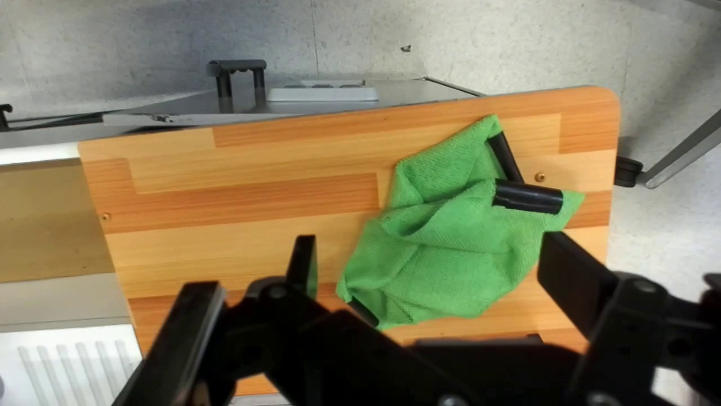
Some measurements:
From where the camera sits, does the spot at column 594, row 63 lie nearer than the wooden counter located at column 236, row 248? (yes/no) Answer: no
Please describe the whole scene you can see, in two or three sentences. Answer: I'm looking down at a wooden surface with rounded corners, on which a crumpled green cloth with black strips is lying. Black gripper parts fill the bottom of the view. Around the wood are a pale speckled floor, some grey equipment with a dark handle, and a white ridged surface at the lower left.
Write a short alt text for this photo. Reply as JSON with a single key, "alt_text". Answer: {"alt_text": "A crumpled green cloth with black strips lies on a wooden surface, seen from above with black gripper parts in the foreground."}
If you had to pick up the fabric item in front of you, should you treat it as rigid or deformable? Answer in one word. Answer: Deformable
